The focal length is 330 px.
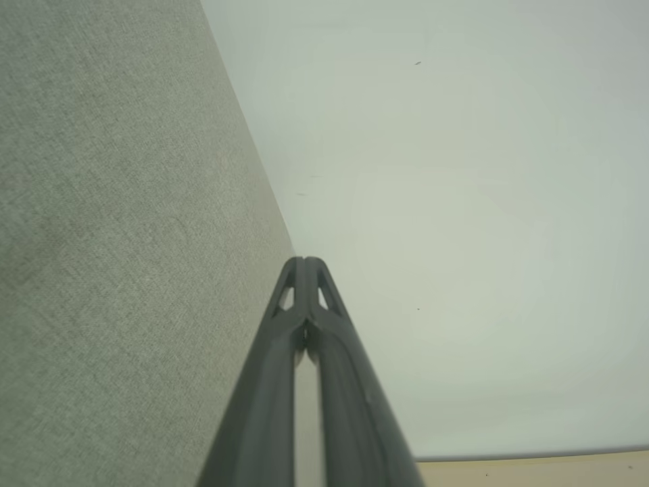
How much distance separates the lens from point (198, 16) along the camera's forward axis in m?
0.318

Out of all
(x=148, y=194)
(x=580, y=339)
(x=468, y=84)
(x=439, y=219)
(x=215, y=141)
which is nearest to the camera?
(x=148, y=194)

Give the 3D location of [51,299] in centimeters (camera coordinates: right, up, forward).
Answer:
(-11.4, -2.3, 12.2)

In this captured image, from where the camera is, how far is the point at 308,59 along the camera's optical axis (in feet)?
1.741

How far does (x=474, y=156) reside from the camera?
24.53 inches

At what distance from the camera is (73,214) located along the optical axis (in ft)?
0.453

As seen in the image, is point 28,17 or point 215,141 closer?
point 28,17

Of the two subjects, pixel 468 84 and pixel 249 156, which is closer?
pixel 249 156

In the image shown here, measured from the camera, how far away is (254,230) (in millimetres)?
338

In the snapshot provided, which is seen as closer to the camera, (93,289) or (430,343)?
(93,289)

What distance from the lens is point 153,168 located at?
0.195 metres

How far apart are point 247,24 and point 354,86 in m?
0.193

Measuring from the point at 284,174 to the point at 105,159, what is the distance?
1.591ft

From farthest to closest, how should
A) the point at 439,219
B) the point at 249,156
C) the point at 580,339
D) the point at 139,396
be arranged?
the point at 580,339 → the point at 439,219 → the point at 249,156 → the point at 139,396

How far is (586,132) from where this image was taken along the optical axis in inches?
22.94

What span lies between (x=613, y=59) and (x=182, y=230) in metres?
0.656

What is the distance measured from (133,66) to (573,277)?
907 millimetres

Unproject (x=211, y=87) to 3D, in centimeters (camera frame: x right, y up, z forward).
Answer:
(-10.8, 15.0, 30.7)

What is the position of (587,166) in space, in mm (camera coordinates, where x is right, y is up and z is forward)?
(474, 138, 619)

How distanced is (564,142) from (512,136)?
0.293 feet

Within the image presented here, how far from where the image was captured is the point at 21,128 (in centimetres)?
12.1

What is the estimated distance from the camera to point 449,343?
907 millimetres

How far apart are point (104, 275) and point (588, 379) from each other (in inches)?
41.57
